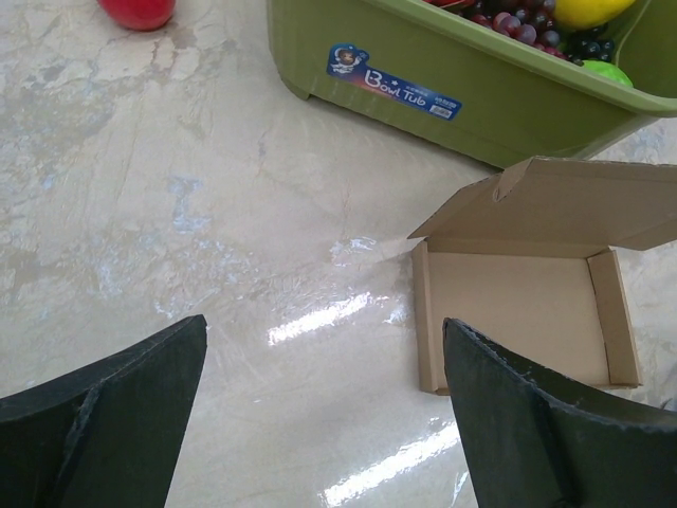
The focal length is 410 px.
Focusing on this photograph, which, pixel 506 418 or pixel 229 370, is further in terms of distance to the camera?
pixel 229 370

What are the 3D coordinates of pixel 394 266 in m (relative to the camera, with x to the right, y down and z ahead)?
(0.046, 0.008, 0.391)

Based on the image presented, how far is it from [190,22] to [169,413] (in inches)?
17.39

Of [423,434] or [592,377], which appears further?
[592,377]

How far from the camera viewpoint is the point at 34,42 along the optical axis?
15.39 inches

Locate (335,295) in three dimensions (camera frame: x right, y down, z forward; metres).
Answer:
(-0.009, 0.035, 0.373)

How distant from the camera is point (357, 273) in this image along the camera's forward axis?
0.38 m

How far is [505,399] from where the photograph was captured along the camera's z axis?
0.300 ft

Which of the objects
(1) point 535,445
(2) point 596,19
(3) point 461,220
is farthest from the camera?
(2) point 596,19

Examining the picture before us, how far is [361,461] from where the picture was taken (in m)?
0.34

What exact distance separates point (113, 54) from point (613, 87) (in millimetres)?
438

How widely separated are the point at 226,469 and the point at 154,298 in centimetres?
14.9

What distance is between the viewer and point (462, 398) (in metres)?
0.12

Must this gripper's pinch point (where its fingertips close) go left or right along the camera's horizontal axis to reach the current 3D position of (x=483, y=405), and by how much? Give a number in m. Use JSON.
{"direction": "right", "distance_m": 0.043}

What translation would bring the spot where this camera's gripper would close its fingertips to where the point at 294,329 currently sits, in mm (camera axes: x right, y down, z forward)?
(-36, 38, 210)

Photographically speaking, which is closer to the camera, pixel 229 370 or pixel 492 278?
pixel 229 370

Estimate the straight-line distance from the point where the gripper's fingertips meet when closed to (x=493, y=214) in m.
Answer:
0.21

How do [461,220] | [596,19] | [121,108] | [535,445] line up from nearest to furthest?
1. [535,445]
2. [461,220]
3. [121,108]
4. [596,19]

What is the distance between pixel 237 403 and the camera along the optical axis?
0.33 m

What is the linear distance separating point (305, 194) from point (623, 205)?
10.29 inches

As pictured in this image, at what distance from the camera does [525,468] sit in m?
0.08

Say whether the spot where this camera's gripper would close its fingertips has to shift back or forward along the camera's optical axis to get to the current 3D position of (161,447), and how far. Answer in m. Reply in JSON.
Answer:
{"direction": "back", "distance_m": 0.038}

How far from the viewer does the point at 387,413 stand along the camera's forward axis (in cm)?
35.2

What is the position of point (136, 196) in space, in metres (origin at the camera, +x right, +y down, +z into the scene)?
(-0.186, -0.055, 0.366)

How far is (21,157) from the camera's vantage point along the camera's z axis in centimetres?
35.8

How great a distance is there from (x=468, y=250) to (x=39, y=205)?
0.39m

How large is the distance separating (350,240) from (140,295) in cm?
18.9
